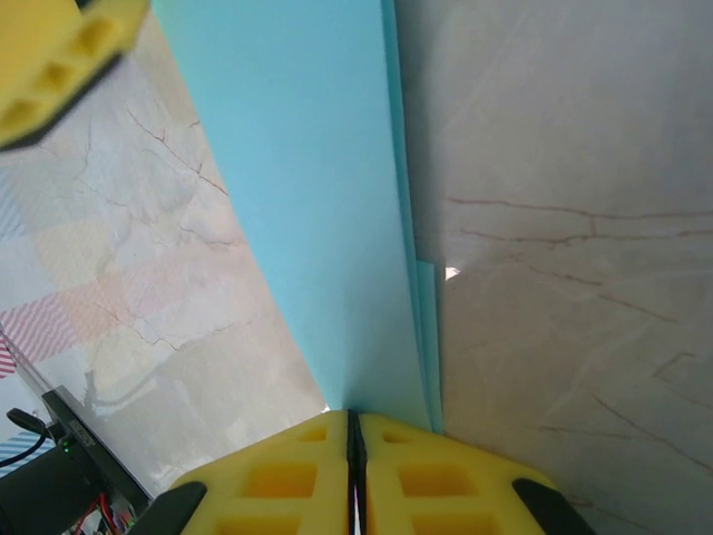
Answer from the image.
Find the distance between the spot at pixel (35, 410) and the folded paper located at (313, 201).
The distance is about 25.6 inches.
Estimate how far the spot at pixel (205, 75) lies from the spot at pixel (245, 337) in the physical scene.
approx 2.5 inches
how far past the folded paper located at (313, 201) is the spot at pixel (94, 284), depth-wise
That's about 4.5 inches.
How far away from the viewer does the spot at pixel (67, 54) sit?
It's about 3.2 inches away.
